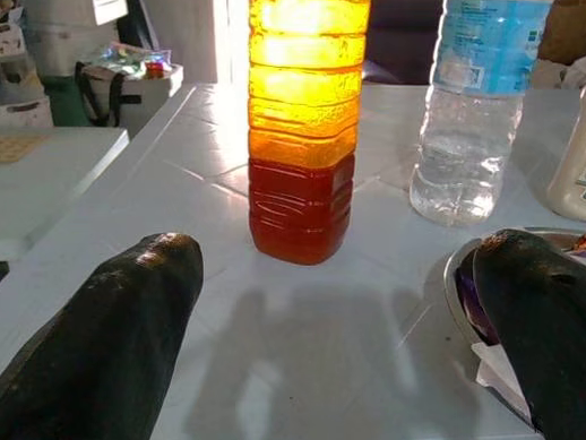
Q1. is the camera less than 120 millimetres away from the orange juice bottle at pixel [306, 110]
A1. No.

Q2. Seen from the camera, which is farther off, the spot at pixel [320, 252] or the spot at pixel [381, 353]?
A2. The spot at pixel [320, 252].

Q3. Depth to the spot at pixel [312, 28], please. Roughly is fine. Say it as you would aloud.
A3. Two hundred eighteen millimetres.

Q4. Need depth of the spot at pixel [29, 169] from the camera. Roughly is fine. Say it as you would aloud.
A4. One thousand one hundred nine millimetres.

Q5. Distance of the spot at pixel [388, 434] from the lens? Roughly is fine. Say it as you would aloud.
A5. One hundred seventy-seven millimetres.

